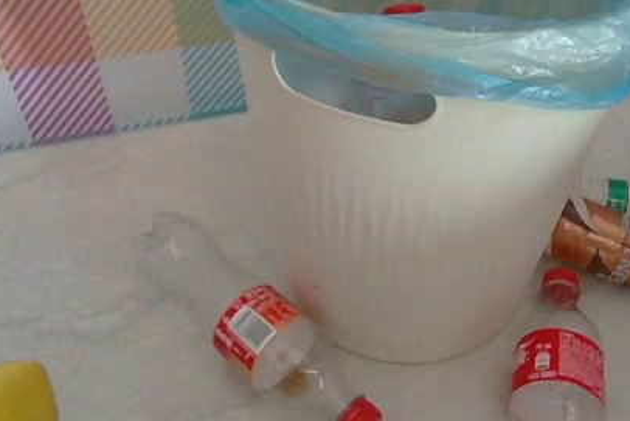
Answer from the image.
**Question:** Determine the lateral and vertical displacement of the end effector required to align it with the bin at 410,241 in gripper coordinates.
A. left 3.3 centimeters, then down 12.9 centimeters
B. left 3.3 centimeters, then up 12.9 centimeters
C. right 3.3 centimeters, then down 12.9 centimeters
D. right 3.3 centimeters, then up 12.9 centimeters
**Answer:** C.

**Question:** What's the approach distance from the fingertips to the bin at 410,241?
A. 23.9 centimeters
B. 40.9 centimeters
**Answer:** A.

